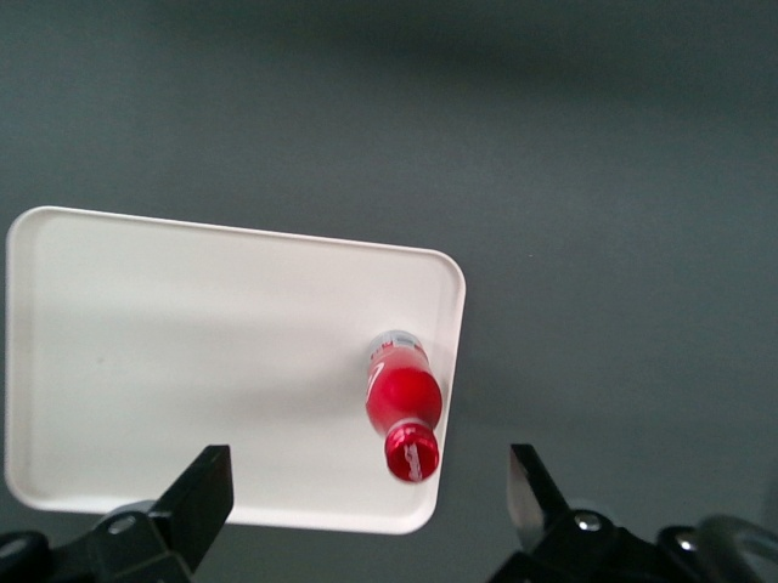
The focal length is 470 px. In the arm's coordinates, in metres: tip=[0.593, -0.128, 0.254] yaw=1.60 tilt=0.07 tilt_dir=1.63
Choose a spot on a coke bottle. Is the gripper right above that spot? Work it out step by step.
Coke bottle: at (404, 401)
Where the gripper would land: (365, 314)
Gap right in the image ~ 0.022 m
Gap up in the image ~ -0.028 m
Image right, in the arm's axes = (cos(yaw), sin(yaw)) = (cos(1.60), sin(1.60)) = (-0.029, 1.000)
Image up, in the arm's axes = (-sin(yaw), cos(yaw)) = (-1.000, -0.029)
Move = gap right * image right + gap up * image up = 0.022 * (-0.029, 1.000) + (-0.028) * (-1.000, -0.029) = (0.027, 0.023) m
Target = tip + move = (0.593, -0.128) + (0.027, 0.023) = (0.620, -0.105) m
Length of the move = sqrt(0.027**2 + 0.023**2) = 0.035 m
Lined up (within 0.02 m)? 0.035 >= 0.02, so no
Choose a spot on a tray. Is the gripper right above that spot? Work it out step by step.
Tray: at (184, 363)
Where the gripper would land: (365, 314)
Gap right in the image ~ -0.160 m
Gap up in the image ~ -0.038 m
Image right, in the arm's axes = (cos(yaw), sin(yaw)) = (cos(1.60), sin(1.60)) = (-0.029, 1.000)
Image up, in the arm's axes = (-sin(yaw), cos(yaw)) = (-1.000, -0.029)
Move = gap right * image right + gap up * image up = -0.160 * (-0.029, 1.000) + (-0.038) * (-1.000, -0.029) = (0.043, -0.159) m
Target = tip + move = (0.593, -0.128) + (0.043, -0.159) = (0.636, -0.287) m
Length of the move = sqrt(0.043**2 + (-0.159)**2) = 0.165 m
Lined up (within 0.02 m)? 0.165 >= 0.02, so no
